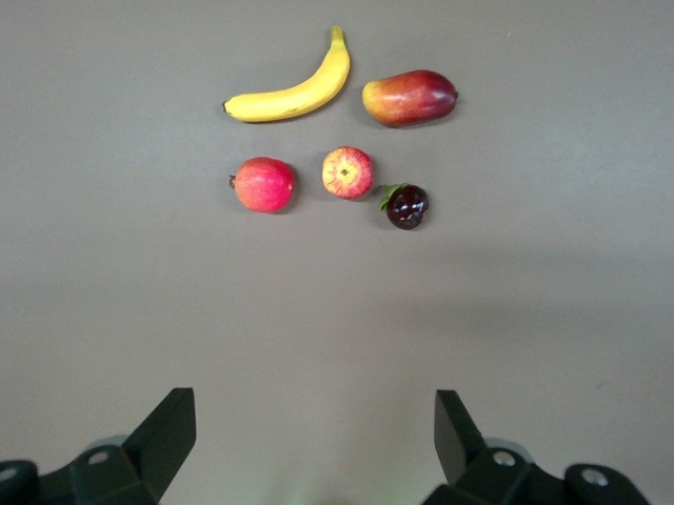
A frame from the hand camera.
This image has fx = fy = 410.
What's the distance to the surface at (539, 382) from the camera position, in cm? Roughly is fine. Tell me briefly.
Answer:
Roughly 62 cm from the viewpoint.
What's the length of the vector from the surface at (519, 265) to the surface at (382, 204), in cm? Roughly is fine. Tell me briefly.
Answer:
approx 22 cm
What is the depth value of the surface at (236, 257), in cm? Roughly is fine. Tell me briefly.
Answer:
About 62 cm from the camera.
